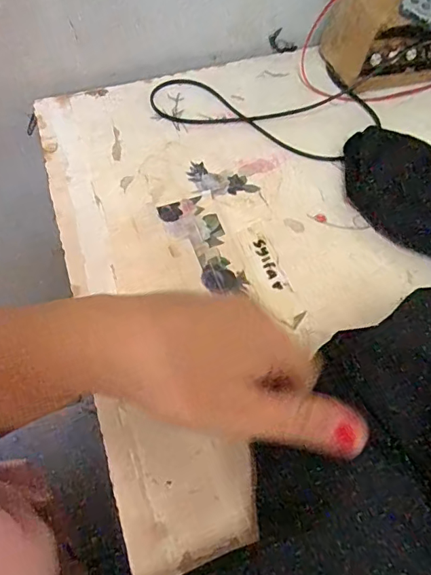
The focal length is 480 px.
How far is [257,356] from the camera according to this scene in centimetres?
23.2

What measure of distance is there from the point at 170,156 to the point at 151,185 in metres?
0.039

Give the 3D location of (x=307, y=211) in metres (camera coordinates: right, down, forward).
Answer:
(0.074, -0.064, 0.398)

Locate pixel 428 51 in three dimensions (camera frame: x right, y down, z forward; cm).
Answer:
(20.3, -22.8, 46.2)

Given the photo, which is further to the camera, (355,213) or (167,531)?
(355,213)

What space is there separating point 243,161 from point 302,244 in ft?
0.309

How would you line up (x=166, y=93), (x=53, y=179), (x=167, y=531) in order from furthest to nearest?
(x=166, y=93) → (x=53, y=179) → (x=167, y=531)

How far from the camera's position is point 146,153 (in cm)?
41.6

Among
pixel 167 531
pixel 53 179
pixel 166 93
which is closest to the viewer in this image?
pixel 167 531

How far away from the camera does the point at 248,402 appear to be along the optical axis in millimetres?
223

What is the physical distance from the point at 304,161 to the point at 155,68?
18.9 cm

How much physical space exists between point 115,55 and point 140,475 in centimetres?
36.9

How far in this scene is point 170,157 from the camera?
0.419 m

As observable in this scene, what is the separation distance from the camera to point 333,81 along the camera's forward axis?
46.6cm

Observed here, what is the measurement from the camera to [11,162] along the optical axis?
1.665 feet

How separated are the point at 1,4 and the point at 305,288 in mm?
330

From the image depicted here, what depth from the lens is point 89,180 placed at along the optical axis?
401mm

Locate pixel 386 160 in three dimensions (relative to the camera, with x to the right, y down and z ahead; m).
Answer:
(0.139, -0.106, 0.402)

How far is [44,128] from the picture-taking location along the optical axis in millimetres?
416

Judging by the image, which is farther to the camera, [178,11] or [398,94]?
[398,94]

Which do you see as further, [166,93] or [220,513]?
[166,93]

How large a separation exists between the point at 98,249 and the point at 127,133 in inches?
5.06

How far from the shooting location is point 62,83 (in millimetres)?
448
